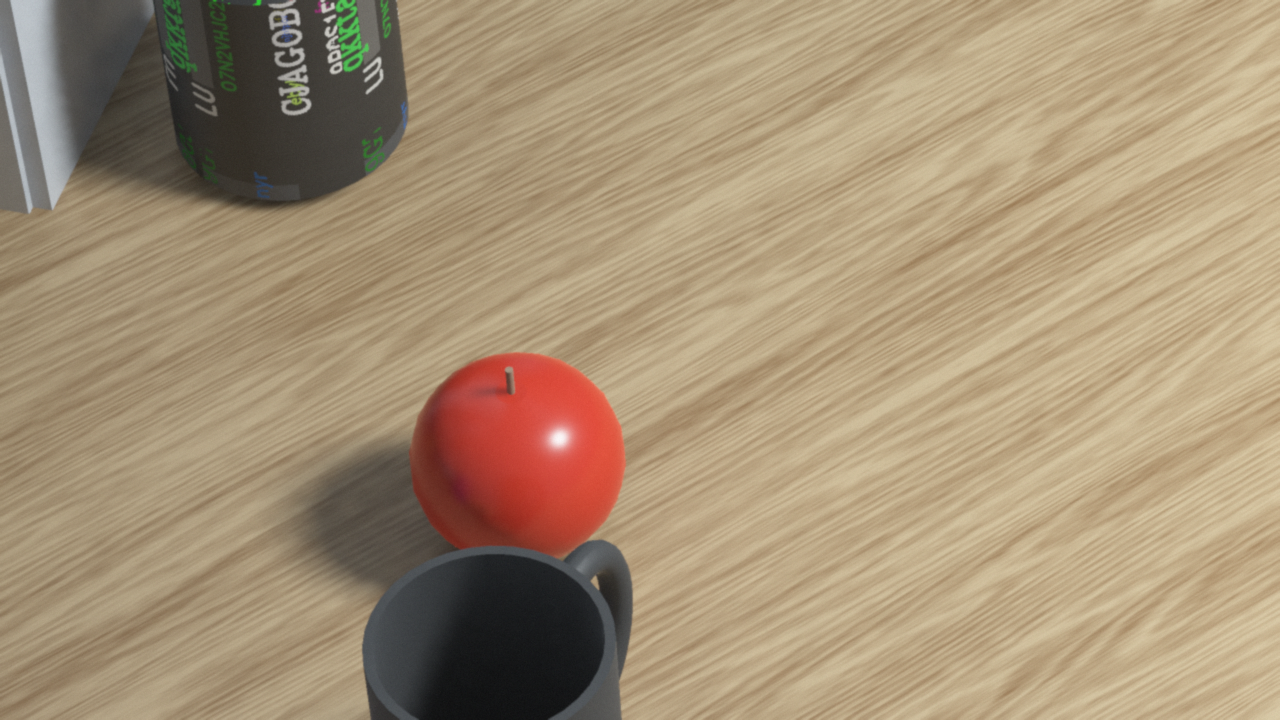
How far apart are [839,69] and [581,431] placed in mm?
238

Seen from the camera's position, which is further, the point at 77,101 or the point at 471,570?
the point at 77,101

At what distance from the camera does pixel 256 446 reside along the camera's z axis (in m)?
1.43

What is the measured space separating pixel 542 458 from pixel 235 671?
0.12 m

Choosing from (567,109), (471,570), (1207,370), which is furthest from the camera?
(567,109)

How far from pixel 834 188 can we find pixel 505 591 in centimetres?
28.7

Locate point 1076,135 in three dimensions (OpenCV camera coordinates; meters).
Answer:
(0.150, -0.077, 1.506)

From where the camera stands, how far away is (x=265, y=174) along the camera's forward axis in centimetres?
148.4

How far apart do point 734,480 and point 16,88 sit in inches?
10.89

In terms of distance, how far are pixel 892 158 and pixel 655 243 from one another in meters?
0.09

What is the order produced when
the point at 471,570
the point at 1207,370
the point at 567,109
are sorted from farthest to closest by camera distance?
1. the point at 567,109
2. the point at 1207,370
3. the point at 471,570

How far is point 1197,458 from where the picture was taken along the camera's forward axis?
55.28 inches

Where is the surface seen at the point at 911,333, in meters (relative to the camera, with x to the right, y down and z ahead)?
(0.090, -0.009, 1.447)

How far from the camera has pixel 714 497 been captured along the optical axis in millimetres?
1402

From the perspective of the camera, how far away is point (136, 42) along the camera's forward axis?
5.106ft

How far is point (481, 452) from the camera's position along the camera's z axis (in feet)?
4.41

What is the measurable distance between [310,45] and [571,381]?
16.3cm

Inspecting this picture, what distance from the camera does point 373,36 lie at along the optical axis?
1.46 meters

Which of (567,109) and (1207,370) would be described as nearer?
(1207,370)

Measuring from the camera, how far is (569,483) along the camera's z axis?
1346 mm

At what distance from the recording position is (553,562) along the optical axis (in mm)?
1243

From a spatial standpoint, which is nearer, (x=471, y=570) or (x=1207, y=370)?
(x=471, y=570)

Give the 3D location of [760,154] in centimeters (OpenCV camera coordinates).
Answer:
(4.1, -7.1, 150.6)
